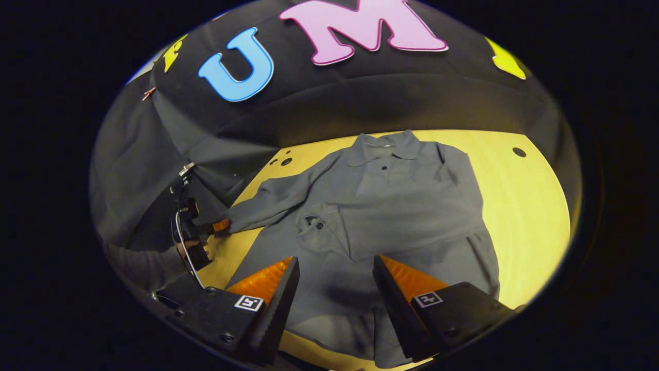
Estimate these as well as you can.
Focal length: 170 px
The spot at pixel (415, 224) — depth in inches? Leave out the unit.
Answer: 9.6
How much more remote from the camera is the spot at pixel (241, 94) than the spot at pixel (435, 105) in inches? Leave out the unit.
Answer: 2.4
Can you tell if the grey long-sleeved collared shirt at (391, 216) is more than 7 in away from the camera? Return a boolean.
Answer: true
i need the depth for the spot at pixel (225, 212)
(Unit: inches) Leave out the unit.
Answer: 20.2
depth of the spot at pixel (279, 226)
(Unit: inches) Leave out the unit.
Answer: 14.9
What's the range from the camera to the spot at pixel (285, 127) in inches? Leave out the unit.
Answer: 22.3
